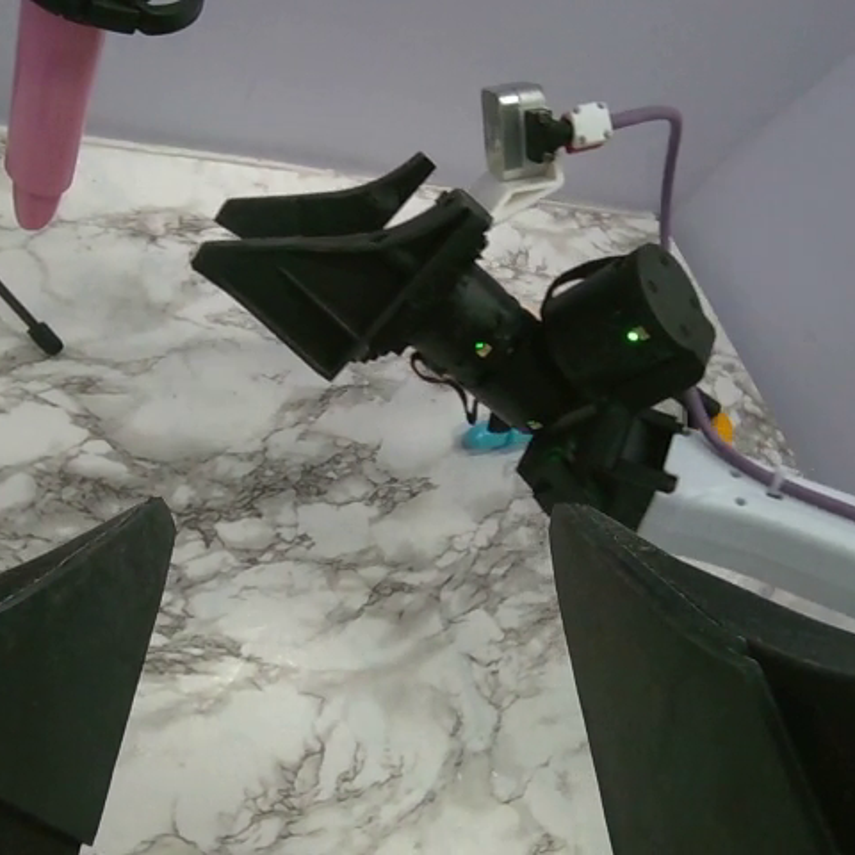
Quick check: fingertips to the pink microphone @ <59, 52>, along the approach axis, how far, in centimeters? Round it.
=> Estimated 23 cm.
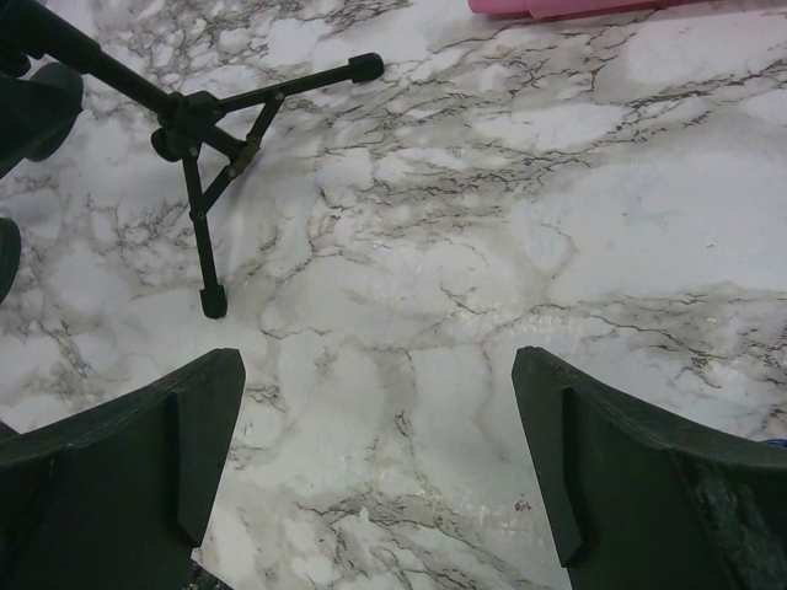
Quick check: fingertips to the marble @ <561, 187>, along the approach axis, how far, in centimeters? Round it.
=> Estimated 11 cm.
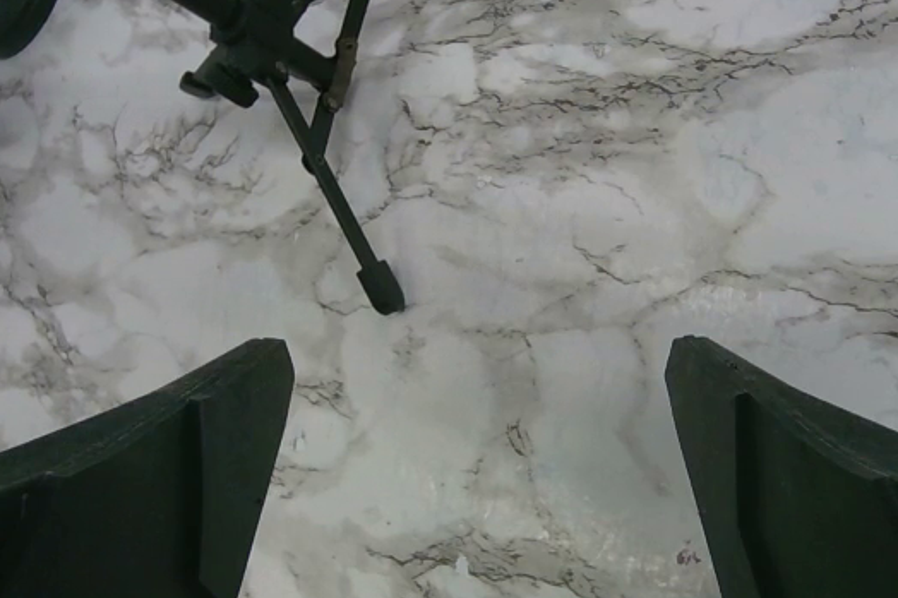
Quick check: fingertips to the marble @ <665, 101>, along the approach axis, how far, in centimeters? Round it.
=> Estimated 12 cm.
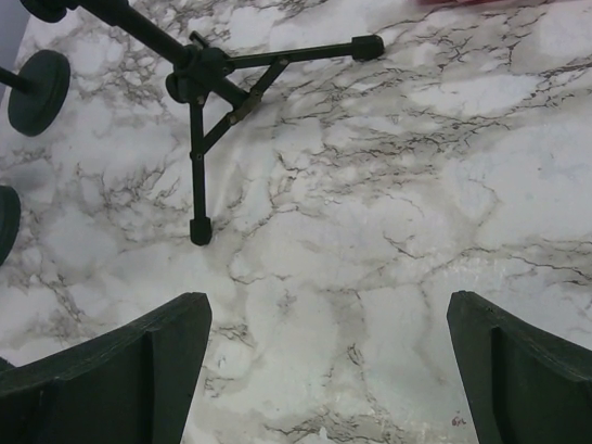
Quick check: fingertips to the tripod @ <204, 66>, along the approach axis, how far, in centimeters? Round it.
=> Estimated 19 cm.
